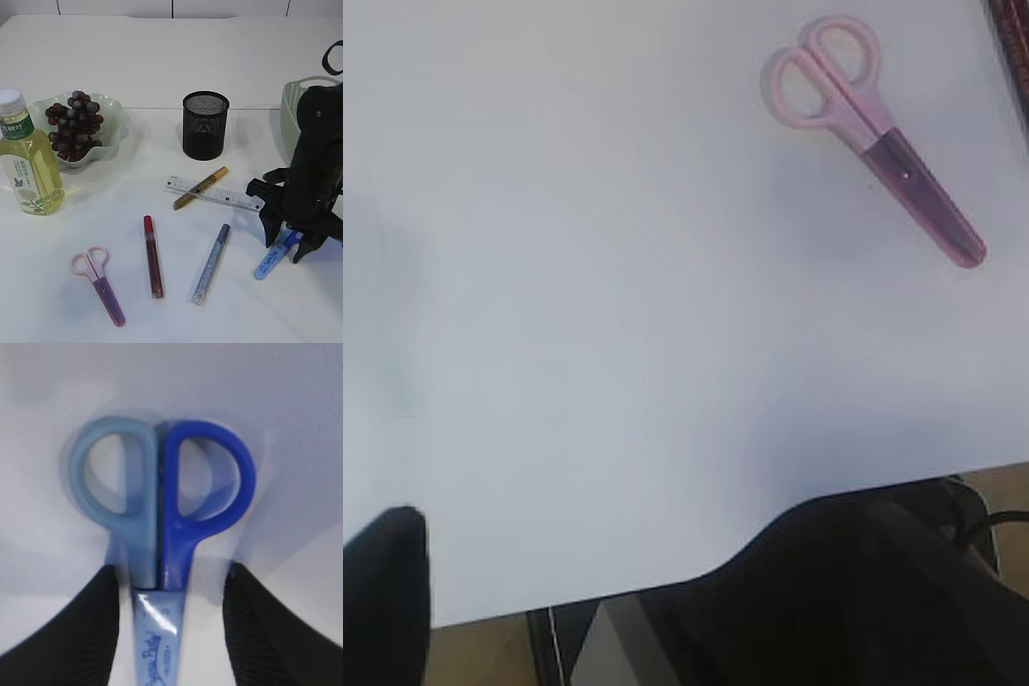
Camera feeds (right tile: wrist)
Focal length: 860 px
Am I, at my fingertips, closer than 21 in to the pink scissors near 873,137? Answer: yes
